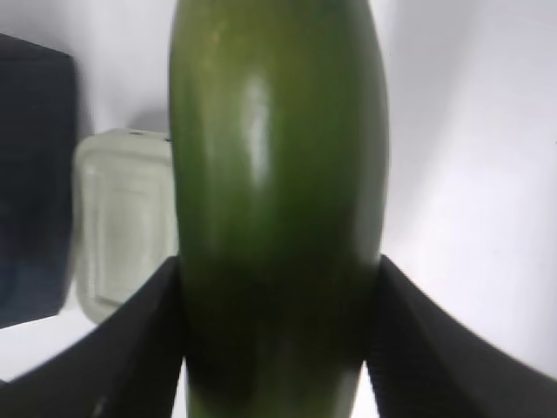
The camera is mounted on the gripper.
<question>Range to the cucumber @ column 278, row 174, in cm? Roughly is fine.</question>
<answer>7 centimeters</answer>
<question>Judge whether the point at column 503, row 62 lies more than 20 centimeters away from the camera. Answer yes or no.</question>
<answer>Yes</answer>
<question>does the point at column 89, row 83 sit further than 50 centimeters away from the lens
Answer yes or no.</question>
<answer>No</answer>
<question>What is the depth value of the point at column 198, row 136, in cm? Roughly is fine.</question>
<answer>8 centimeters</answer>
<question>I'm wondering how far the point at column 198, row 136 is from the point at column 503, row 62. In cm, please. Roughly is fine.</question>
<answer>24 centimeters</answer>
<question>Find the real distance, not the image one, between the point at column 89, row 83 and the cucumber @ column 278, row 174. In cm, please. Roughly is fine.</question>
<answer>34 centimeters</answer>
